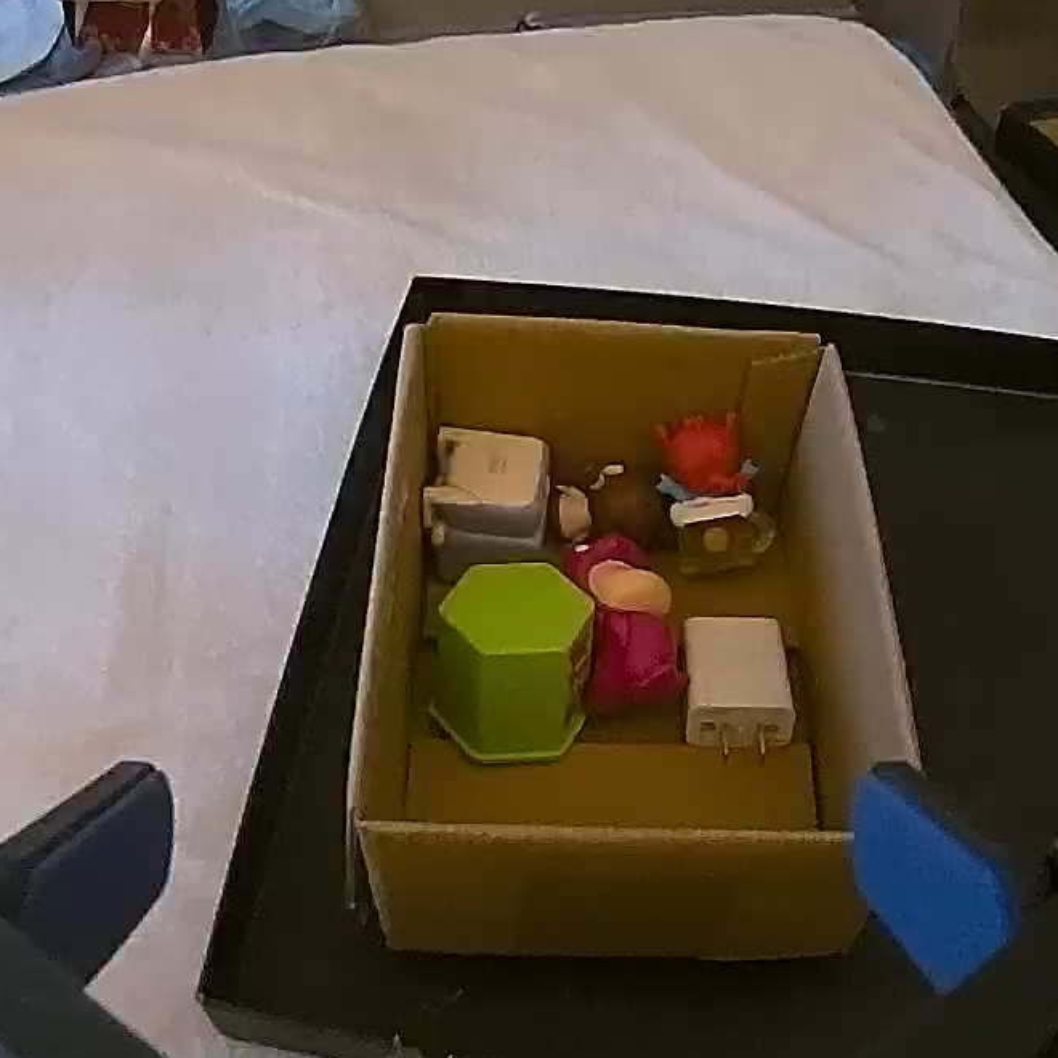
**If the white plug adapter and the grey blocky toy are sorted by x with reverse=False, which ends up last, the white plug adapter or the grey blocky toy?**
the white plug adapter

**Counting items across the picture from one side, which side, right or left, should you count from for the grey blocky toy to be counted before the white plug adapter?**
left

